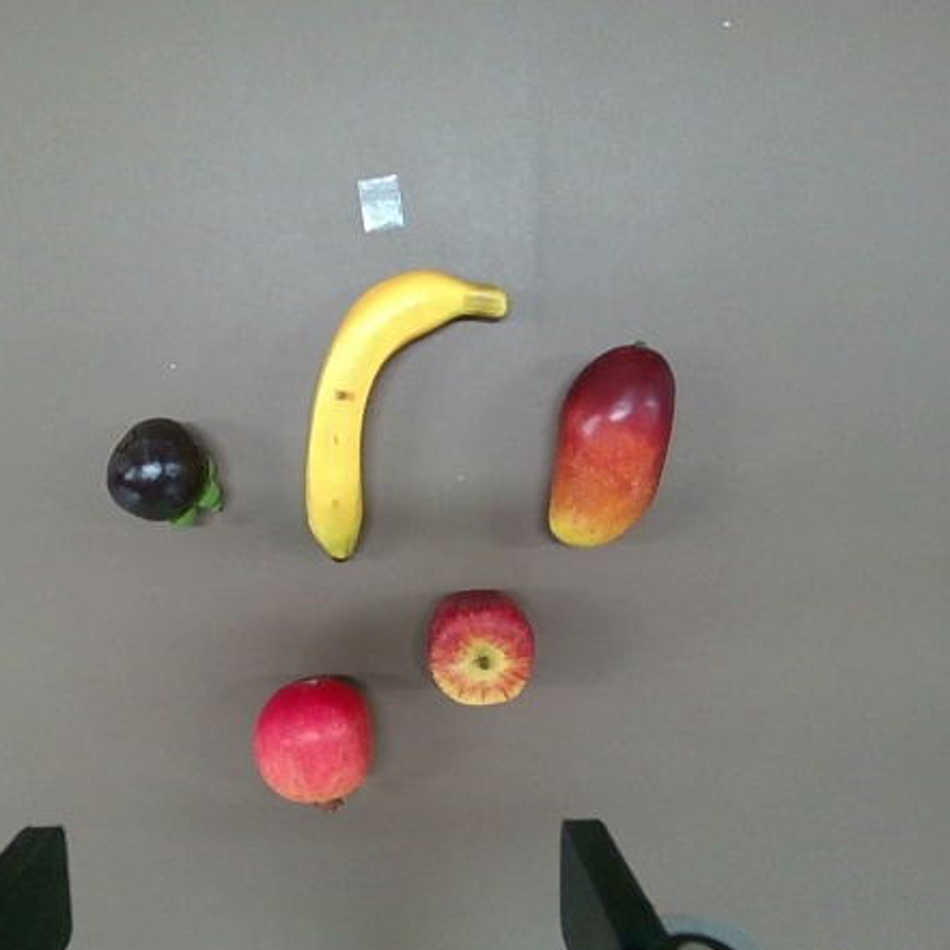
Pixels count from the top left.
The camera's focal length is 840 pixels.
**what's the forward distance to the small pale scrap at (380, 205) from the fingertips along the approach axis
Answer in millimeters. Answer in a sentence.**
Along the tool axis, the small pale scrap at (380, 205) sits beyond the tool tip by 354mm.

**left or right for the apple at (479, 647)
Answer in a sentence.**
Compared with the jaws, the apple at (479, 647) is off to the right.

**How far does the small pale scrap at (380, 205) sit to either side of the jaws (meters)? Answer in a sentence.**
To be in line with the small pale scrap at (380, 205), the fingertips should slide 0.014m to the right.

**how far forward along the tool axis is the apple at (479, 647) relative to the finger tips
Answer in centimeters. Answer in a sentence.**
The apple at (479, 647) lies ahead of the gripper tips, along the gripper axis, by 32.7cm.

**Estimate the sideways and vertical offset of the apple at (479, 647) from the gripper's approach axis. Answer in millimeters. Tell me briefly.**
Move 72mm to the right and 38mm down.

